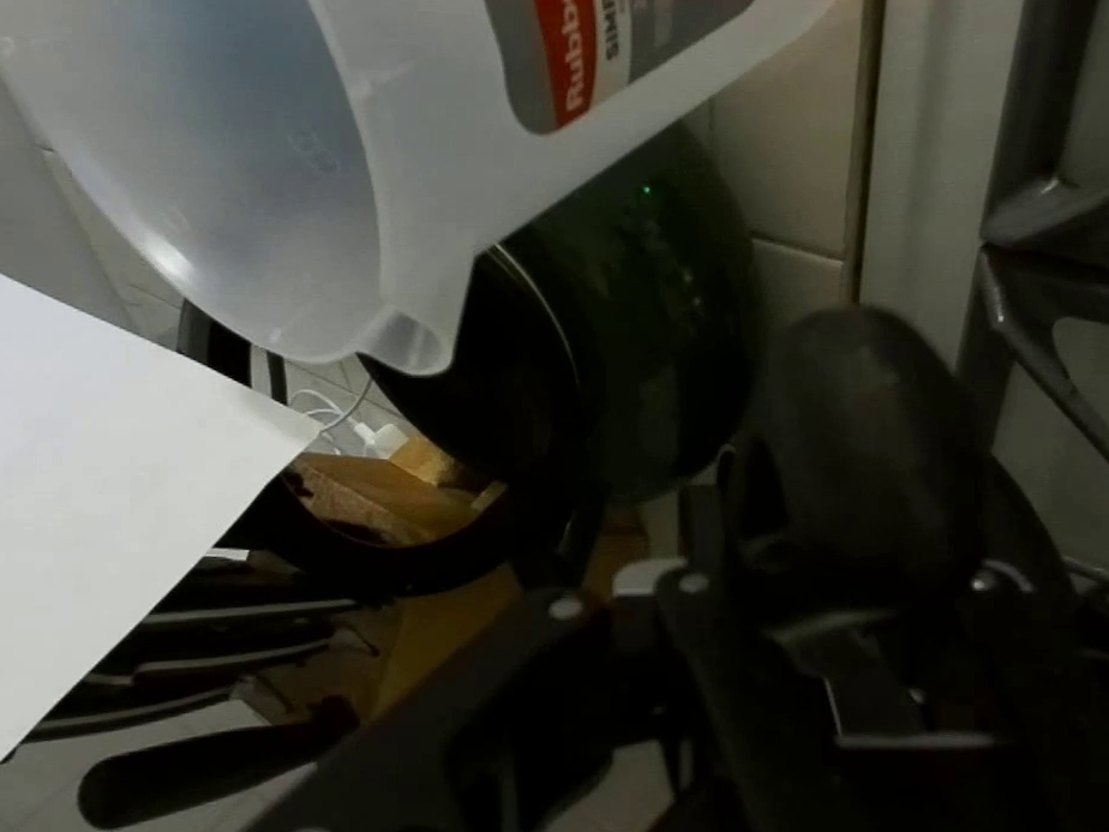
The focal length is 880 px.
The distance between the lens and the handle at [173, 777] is 366 mm.
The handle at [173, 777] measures 27 mm across.
